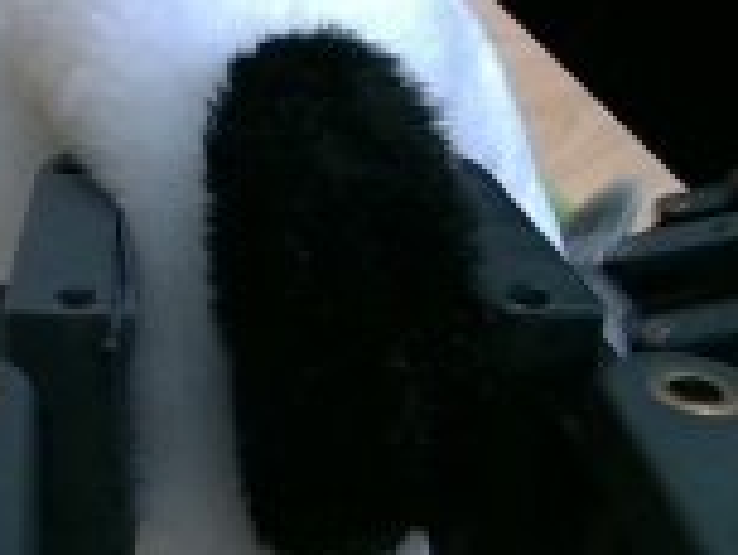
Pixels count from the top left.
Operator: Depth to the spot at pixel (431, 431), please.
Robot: 0.087 m
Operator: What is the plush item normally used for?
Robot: It is normally used for play or cuddling.
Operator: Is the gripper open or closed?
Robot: The gripper is open, with its fingers apart.
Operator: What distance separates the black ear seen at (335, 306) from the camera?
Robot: 0.087 m
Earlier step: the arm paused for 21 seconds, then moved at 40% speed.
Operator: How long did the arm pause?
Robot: The arm paused for 21 seconds.
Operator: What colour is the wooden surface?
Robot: The wooden surface is light brown.
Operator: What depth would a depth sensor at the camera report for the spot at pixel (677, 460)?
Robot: 0.073 m
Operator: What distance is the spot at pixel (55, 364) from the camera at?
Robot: 0.078 m
